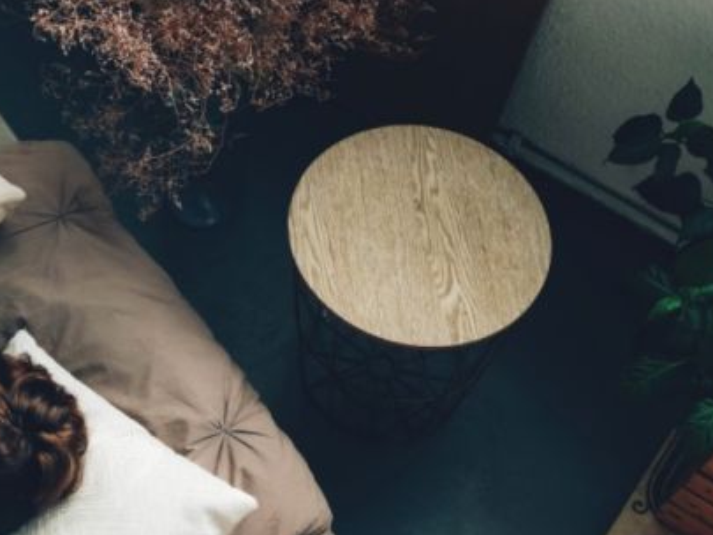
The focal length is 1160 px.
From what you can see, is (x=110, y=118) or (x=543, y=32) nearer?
(x=110, y=118)

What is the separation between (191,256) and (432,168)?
2.13 ft

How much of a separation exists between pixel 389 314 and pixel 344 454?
1.64 ft

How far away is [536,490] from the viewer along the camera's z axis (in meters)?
2.27

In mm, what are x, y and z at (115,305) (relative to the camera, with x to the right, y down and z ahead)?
(-380, 59, 1807)

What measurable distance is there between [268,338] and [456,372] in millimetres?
493

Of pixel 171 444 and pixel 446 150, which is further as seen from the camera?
pixel 446 150

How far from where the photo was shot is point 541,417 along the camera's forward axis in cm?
234

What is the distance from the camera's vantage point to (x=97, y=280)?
6.03 ft

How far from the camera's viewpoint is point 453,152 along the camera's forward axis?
2.06 m

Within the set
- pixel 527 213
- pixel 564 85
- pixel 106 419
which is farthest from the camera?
pixel 564 85

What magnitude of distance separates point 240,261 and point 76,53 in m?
0.63

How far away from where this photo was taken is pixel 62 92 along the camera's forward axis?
8.63 ft

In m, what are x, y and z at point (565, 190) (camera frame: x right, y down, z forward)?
(0.45, -0.16, 2.60)

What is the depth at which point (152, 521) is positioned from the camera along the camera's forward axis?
5.10ft

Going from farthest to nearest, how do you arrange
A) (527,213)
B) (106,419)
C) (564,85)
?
(564,85) > (527,213) > (106,419)

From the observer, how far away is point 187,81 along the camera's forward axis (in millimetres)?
2063

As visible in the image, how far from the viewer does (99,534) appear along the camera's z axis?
5.07ft

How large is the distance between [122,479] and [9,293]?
1.32 ft

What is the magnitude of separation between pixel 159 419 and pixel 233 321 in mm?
680

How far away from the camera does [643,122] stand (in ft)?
6.84

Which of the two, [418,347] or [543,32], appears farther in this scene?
[543,32]

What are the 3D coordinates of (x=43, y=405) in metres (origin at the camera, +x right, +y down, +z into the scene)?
(-0.43, 0.19, 1.57)
